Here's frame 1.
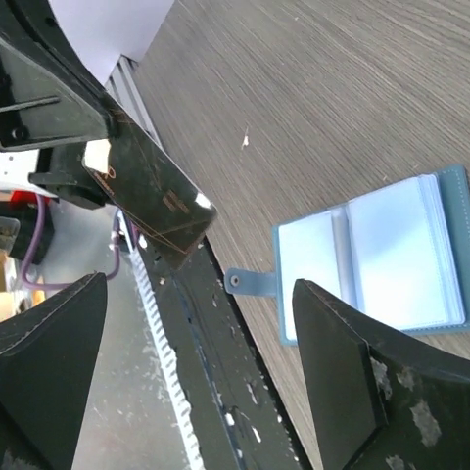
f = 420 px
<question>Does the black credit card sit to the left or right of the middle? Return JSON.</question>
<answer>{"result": "left"}</answer>
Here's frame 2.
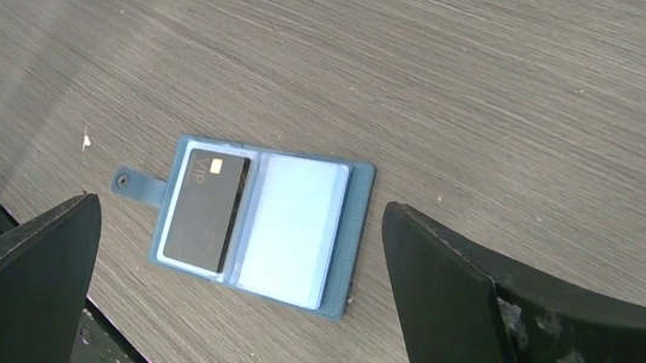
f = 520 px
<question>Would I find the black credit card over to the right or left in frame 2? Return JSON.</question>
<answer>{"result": "left"}</answer>
